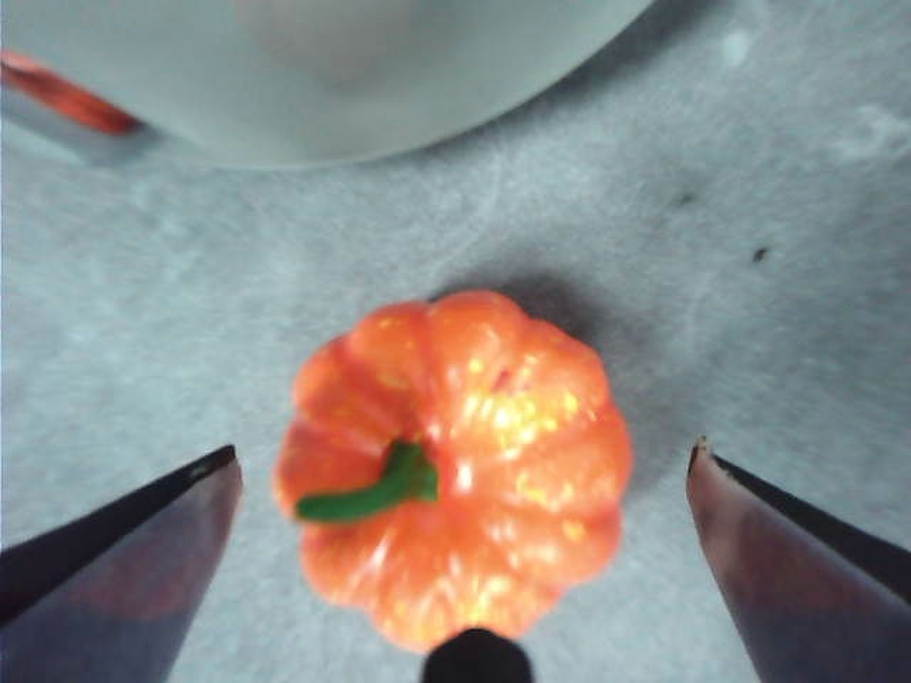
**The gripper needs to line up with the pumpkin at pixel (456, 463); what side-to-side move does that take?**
About 2 mm left, I think.

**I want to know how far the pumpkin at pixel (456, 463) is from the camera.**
Estimated at 137 mm.

